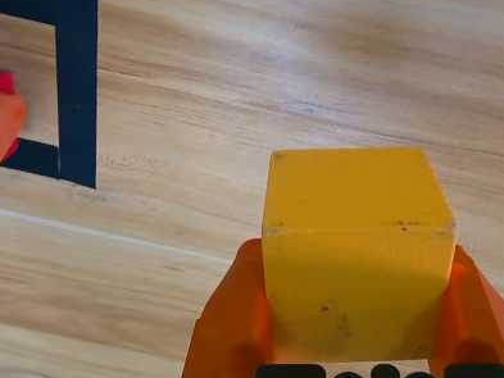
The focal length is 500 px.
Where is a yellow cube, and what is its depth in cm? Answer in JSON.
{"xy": [358, 219], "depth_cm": 11.2}
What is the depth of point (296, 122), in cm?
25.1
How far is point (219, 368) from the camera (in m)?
0.10
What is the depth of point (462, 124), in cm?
24.7
